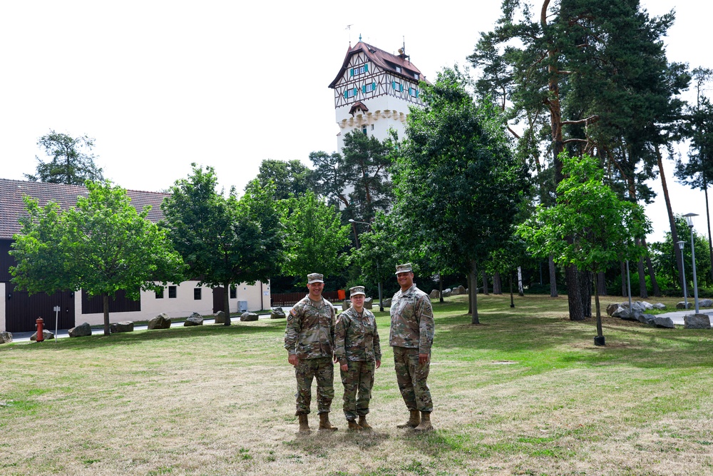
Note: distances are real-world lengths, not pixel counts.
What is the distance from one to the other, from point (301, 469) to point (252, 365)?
9.01m

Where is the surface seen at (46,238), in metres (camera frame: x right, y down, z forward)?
(-13.62, 0.00, 25.39)

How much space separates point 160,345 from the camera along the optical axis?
20.9 meters

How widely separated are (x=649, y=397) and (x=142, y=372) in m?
10.9

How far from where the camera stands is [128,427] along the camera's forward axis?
805 centimetres

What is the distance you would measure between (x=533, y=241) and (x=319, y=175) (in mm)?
44037

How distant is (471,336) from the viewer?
20.5 m

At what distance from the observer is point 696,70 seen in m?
41.0

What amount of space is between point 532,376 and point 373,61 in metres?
61.2

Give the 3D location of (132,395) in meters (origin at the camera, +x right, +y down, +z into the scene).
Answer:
(-4.20, 2.94, 10.82)

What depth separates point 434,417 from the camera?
26.5 ft

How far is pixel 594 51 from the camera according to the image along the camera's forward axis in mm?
21844

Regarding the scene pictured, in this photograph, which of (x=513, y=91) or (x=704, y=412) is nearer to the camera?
(x=704, y=412)

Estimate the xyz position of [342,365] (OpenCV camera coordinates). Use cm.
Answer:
(-18, 166, 753)

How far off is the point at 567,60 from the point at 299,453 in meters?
19.5

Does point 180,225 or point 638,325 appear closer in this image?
point 638,325

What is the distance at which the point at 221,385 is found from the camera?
11.7 m

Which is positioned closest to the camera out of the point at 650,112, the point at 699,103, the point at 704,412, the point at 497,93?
the point at 704,412

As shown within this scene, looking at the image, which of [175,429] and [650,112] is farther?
[650,112]

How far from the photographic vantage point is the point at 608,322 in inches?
917

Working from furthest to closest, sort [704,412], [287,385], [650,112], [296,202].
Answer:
[296,202], [650,112], [287,385], [704,412]

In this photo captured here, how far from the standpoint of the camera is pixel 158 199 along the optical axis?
138 ft

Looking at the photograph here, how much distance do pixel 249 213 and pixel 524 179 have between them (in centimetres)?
1433
